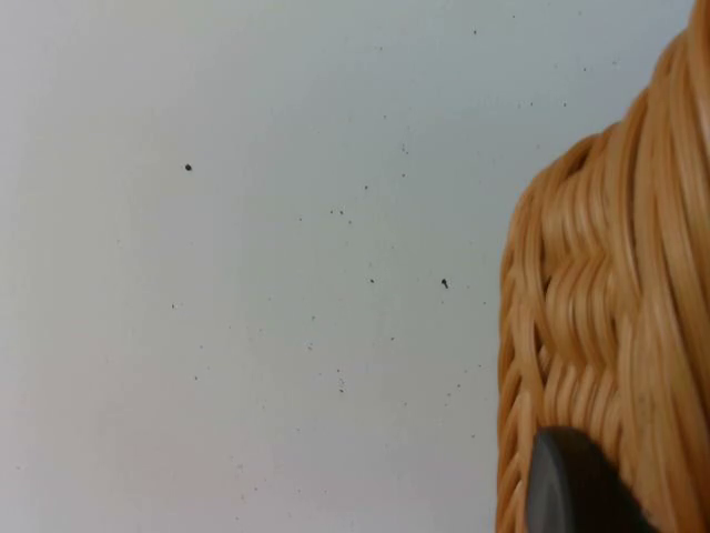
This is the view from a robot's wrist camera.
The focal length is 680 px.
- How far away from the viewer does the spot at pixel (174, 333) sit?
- about 10 inches
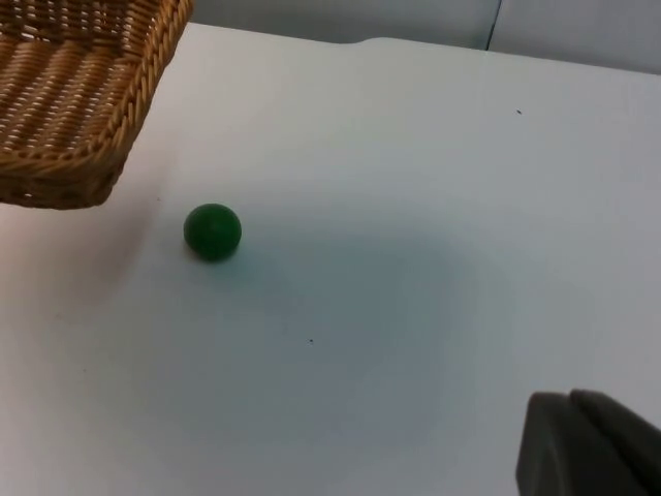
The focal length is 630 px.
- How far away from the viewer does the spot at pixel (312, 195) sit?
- about 22 inches
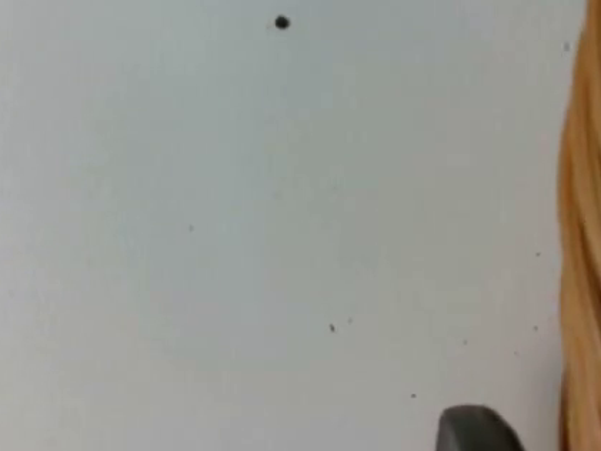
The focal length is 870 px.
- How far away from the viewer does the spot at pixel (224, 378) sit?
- about 6 inches
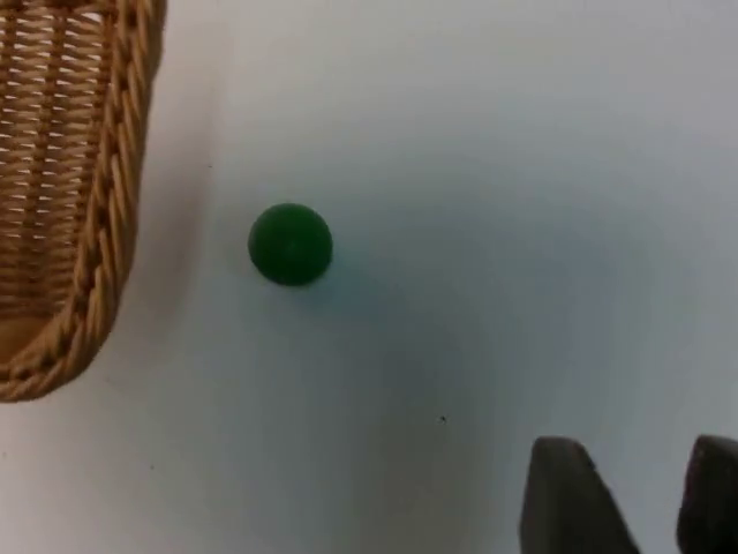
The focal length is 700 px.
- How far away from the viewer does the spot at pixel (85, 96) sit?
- about 15 inches
